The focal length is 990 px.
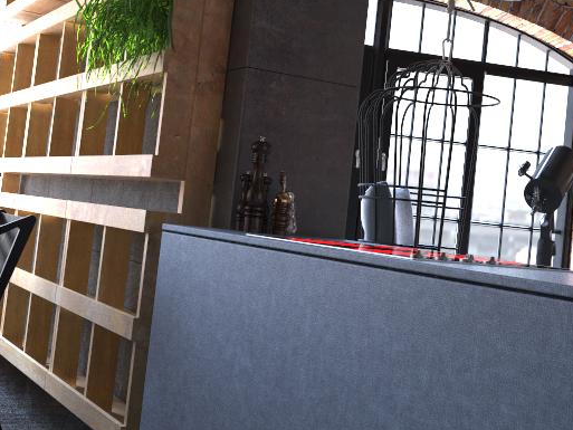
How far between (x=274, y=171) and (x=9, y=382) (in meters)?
2.30

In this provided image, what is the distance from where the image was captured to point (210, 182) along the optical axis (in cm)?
318

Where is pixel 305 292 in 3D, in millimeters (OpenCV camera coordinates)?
(42, 164, 2134)

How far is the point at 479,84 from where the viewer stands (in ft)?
21.3

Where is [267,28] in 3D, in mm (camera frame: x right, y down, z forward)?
(-59, -580, 3078)

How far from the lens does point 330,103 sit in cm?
319

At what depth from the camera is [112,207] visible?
3412 mm

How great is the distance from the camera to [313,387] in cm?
207

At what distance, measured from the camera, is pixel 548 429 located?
4.67 ft

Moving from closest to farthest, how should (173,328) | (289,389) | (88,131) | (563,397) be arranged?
(563,397) < (289,389) < (173,328) < (88,131)

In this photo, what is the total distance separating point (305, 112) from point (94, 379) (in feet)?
3.91

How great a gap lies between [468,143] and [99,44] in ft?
12.4

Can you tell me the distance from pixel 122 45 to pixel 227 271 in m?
1.00

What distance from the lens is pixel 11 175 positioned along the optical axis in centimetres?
567

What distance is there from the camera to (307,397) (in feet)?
6.83

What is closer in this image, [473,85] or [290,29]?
[290,29]

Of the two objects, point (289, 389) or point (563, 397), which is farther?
point (289, 389)

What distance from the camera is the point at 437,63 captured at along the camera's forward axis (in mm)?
4762

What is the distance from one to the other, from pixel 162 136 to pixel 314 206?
1.71 feet

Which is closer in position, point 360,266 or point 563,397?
point 563,397

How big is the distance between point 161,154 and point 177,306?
548 millimetres

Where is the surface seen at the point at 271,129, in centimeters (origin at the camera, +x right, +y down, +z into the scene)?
(-4, -27, 310)

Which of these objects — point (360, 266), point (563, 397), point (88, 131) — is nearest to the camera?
point (563, 397)
